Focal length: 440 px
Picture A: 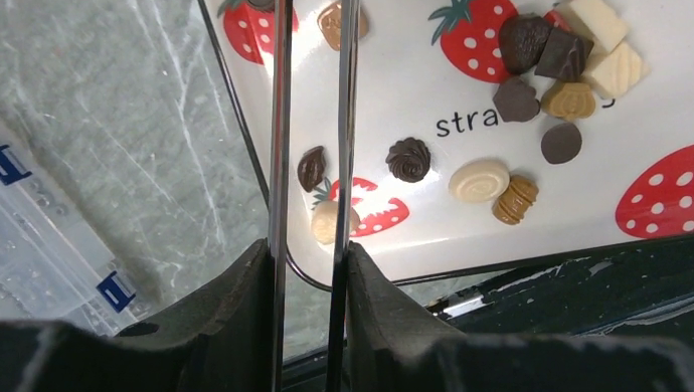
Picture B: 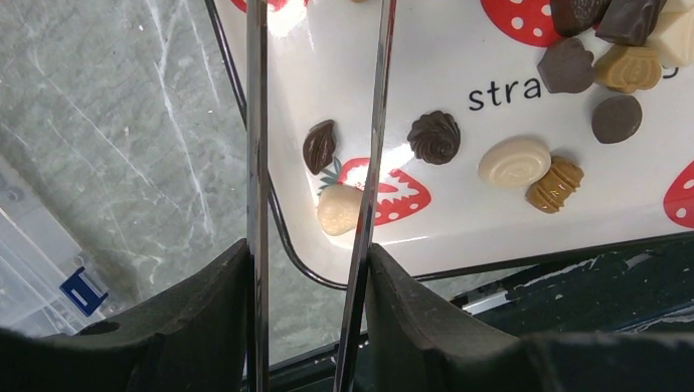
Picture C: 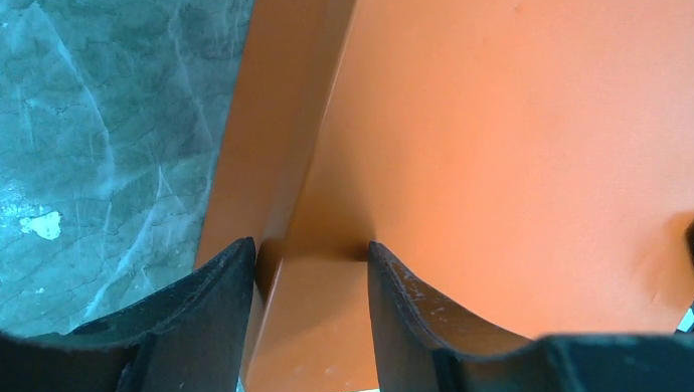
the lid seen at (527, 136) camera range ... 16.8cm.
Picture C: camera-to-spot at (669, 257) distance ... 26.9cm.
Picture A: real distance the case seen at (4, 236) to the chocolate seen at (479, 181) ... 33.5cm.
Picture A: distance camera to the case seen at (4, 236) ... 30.0cm.
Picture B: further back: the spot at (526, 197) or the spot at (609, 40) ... The spot at (526, 197).
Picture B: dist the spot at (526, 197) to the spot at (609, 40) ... 9.2cm.
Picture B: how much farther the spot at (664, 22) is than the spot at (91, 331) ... 14.0cm.
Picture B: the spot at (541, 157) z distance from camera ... 24.3cm.
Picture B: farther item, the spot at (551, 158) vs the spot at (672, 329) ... The spot at (672, 329).
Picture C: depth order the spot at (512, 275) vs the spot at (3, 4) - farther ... The spot at (512, 275).
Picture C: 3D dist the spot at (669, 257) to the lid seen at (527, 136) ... 17.2cm.
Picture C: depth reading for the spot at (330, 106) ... 12.1cm.
